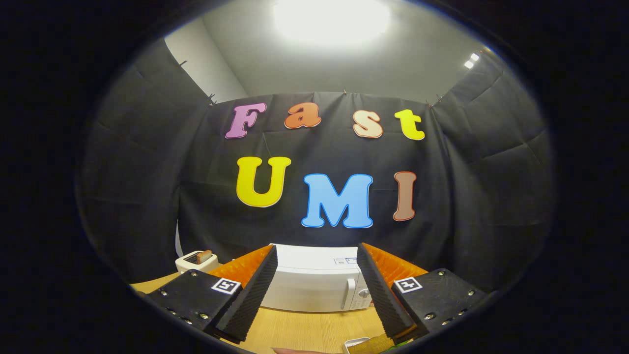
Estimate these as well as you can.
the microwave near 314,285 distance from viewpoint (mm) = 398
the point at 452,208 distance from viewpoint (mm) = 662
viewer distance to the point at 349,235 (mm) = 734
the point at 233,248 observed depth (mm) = 740
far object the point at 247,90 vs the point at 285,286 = point at 247,90
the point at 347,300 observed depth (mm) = 381
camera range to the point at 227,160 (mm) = 843
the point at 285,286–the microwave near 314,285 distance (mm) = 91
